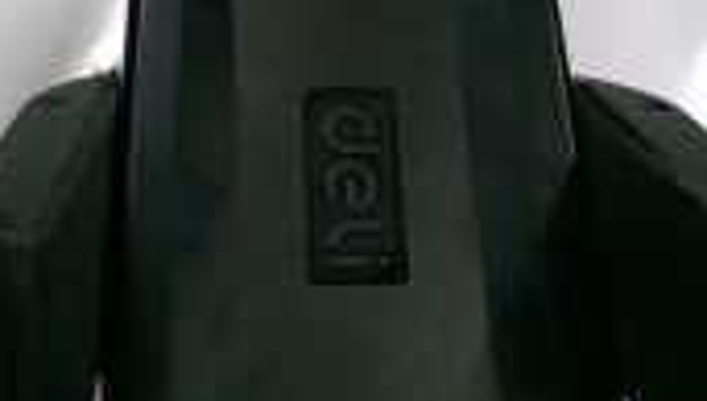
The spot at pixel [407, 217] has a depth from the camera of 8.2 centimetres.
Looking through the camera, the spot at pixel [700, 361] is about 7.2 centimetres away.
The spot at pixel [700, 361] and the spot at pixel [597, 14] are 13.2 centimetres apart.
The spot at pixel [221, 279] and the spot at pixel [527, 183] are 2.9 centimetres apart.
